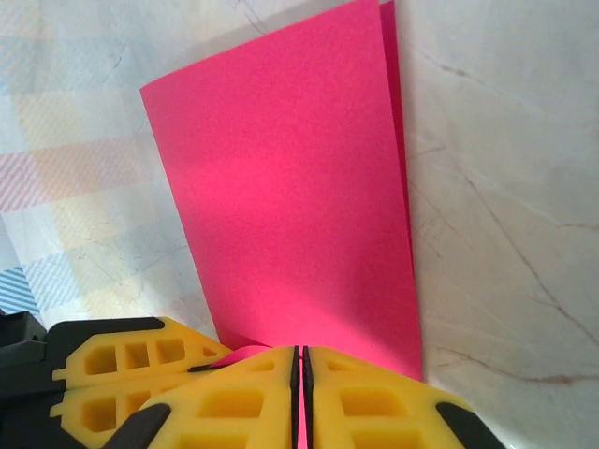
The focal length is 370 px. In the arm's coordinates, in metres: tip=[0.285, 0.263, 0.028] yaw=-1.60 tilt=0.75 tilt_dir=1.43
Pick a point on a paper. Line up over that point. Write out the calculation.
Paper: pixel (275, 133)
Spot straight below the gripper: (340, 333)
Offset right in the image ≈ -0.021 m
Offset up in the image ≈ 0.053 m
Image right, in the arm's axes = (cos(yaw), sin(yaw)) = (cos(-1.60), sin(-1.60)) = (-0.029, -1.000)
Image up, in the arm's axes = (-sin(yaw), cos(yaw)) = (1.000, -0.029)
Move = offset right · image right + offset up · image up = -0.021 · (-0.029, -1.000) + 0.053 · (1.000, -0.029) = (0.054, 0.019) m
New position = tip + move = (0.285, 0.263) + (0.054, 0.019) = (0.339, 0.282) m
Distance to move = √(0.054² + 0.019²) = 0.057 m
Lined up before the move (within 0.02 m)? 0.057 ≥ 0.02, so no
